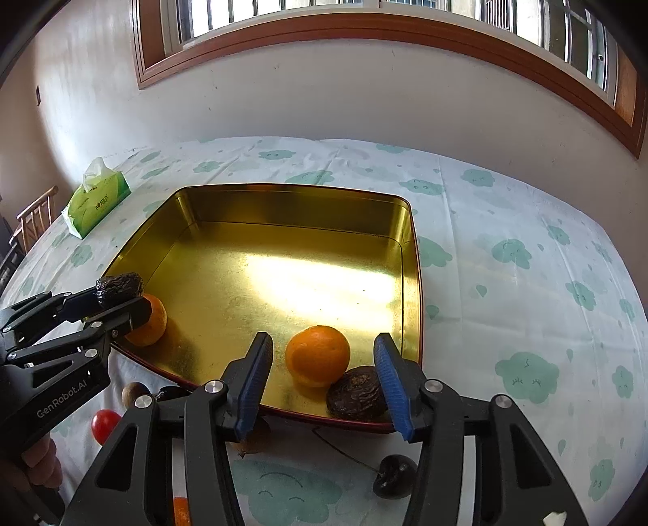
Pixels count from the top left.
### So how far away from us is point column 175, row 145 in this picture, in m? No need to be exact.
0.50 metres.

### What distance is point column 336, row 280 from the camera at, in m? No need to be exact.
0.20 metres.

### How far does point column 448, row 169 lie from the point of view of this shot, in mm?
343 millimetres.

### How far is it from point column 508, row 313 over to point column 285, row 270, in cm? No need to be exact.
20 centimetres.

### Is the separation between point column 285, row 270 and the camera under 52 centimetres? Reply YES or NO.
YES.

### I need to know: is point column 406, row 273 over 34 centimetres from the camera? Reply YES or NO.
NO.

